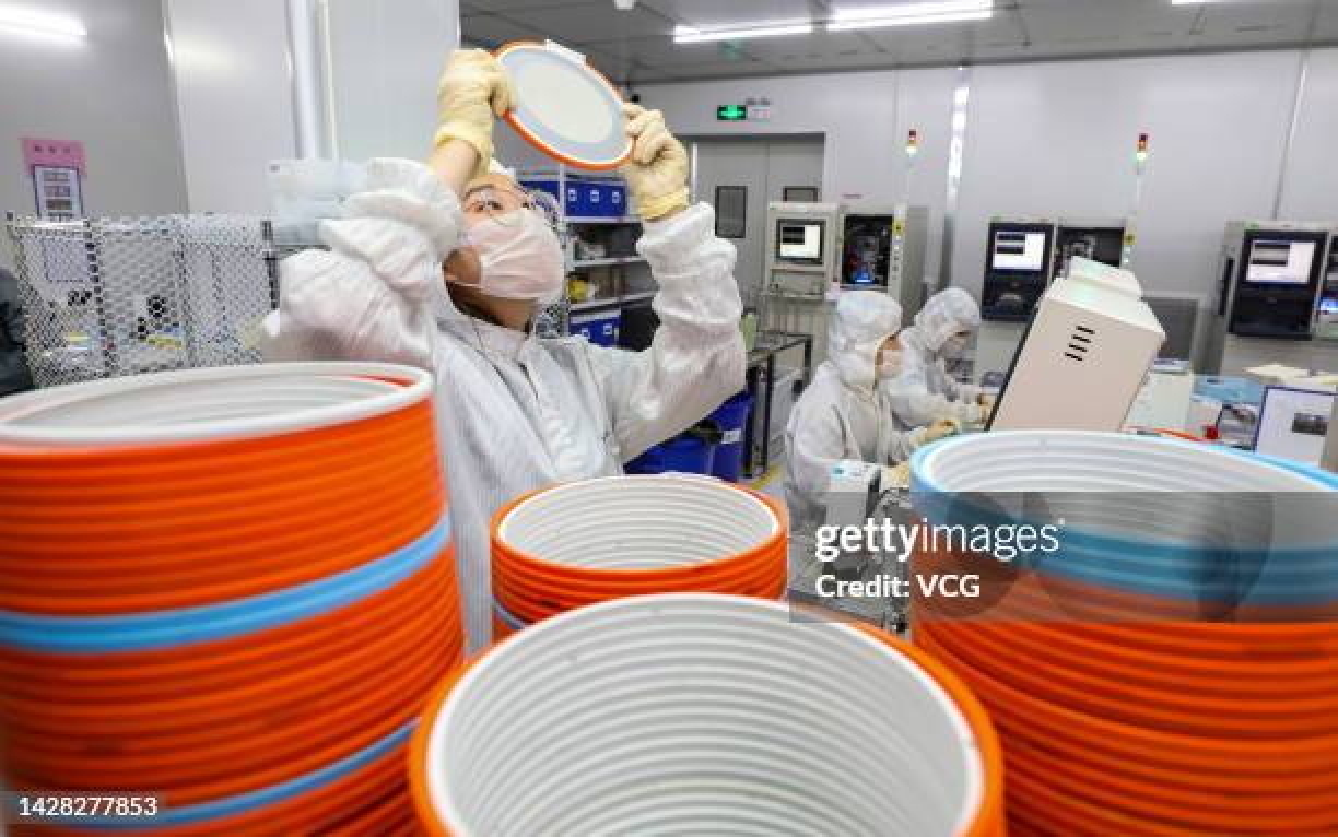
A grasp on the white latex glove seen at x=473, y=101 requires a jaw opening of about 0.1 meters.
Of the blue plastic bin seen at x=731, y=435 and the white latex glove seen at x=473, y=101, the lower depth value goes to the white latex glove.
